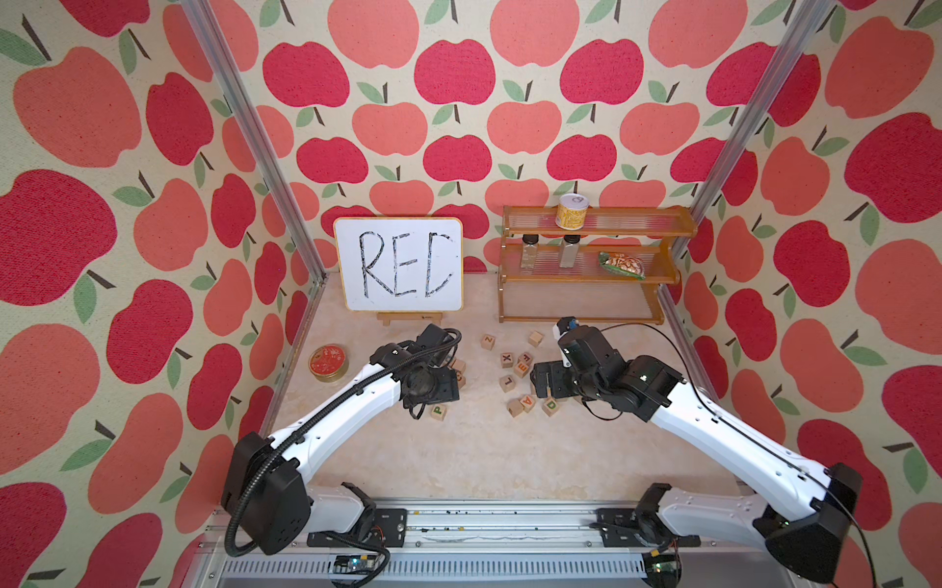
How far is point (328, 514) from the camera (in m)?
0.556
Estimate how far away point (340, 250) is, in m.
0.991
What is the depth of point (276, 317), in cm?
102.0
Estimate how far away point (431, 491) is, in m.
0.805
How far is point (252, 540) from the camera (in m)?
0.417
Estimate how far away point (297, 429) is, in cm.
44.8
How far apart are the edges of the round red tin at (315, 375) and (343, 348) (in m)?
0.097
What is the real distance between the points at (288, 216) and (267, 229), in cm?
10.6
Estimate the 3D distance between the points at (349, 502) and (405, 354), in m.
0.277
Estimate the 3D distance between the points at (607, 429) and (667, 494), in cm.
24.3
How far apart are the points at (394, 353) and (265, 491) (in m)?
0.245
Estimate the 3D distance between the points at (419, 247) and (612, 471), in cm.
73.2
